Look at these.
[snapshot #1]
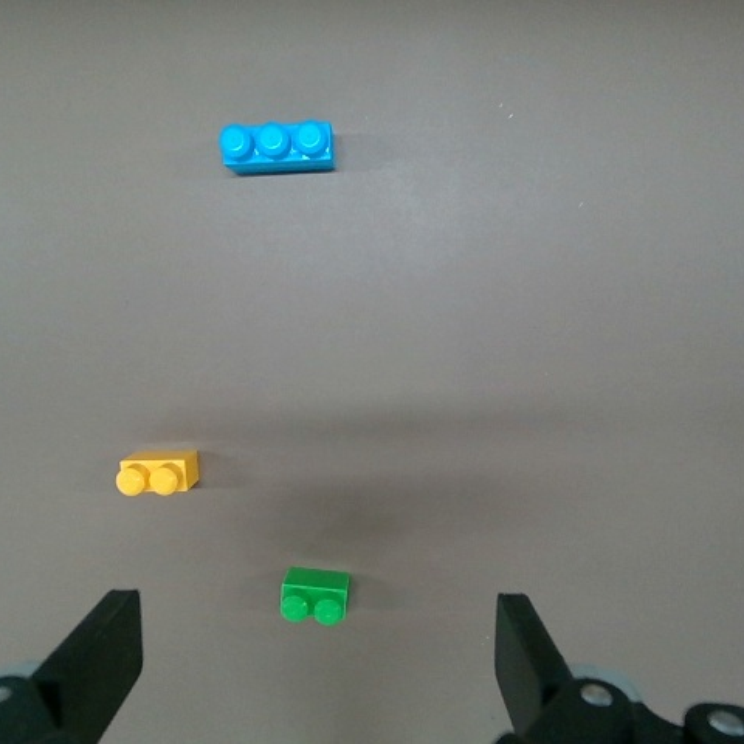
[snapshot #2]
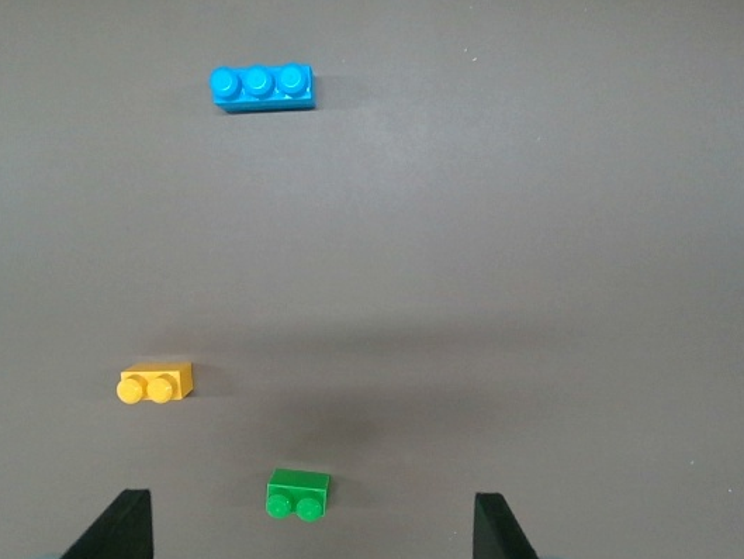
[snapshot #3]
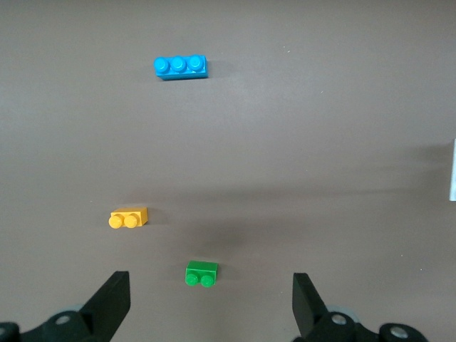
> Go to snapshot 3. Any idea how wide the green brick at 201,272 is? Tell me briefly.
Around 0.066 m across.
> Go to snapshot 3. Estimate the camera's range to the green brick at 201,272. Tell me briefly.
Estimated at 0.568 m.
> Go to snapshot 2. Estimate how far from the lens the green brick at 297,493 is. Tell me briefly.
Estimated at 0.569 m.
